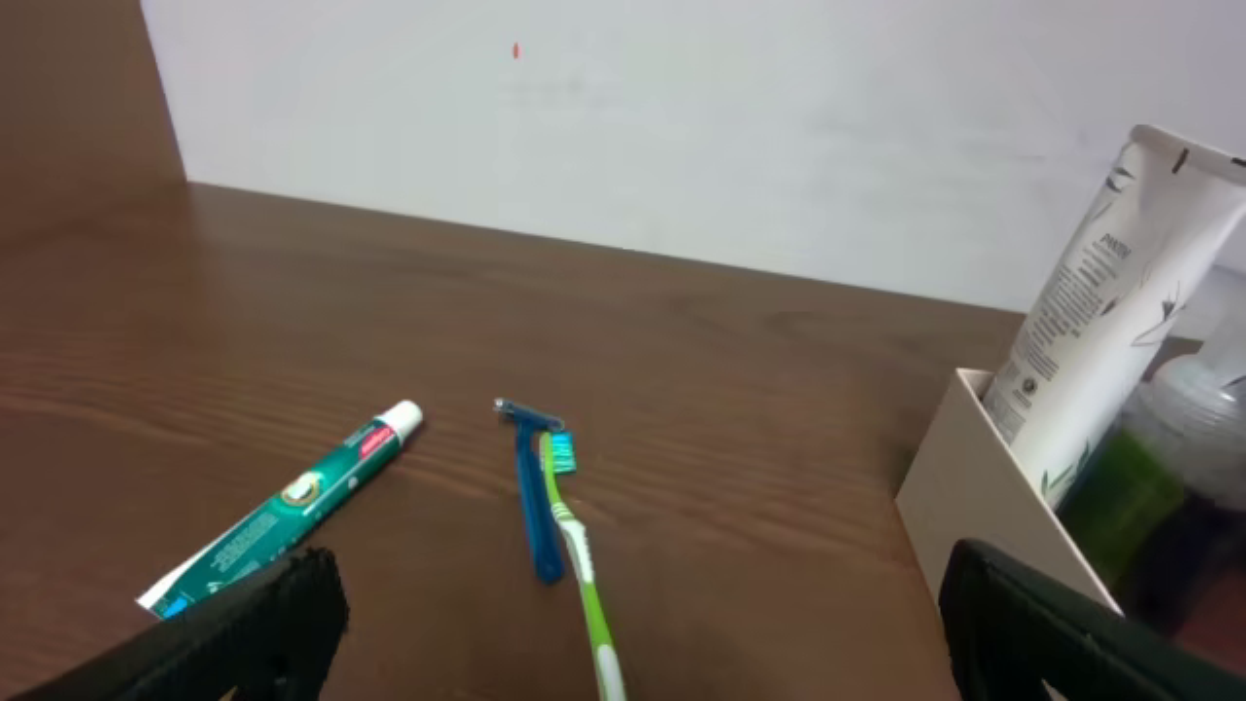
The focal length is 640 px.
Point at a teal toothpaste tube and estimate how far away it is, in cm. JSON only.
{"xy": [265, 534], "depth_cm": 27.8}
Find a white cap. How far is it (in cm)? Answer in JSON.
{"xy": [403, 417], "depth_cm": 34.5}
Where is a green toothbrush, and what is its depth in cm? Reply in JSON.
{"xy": [555, 441], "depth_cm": 35.8}
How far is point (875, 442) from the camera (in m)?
0.40
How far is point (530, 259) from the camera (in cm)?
58.2
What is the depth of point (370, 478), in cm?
33.4
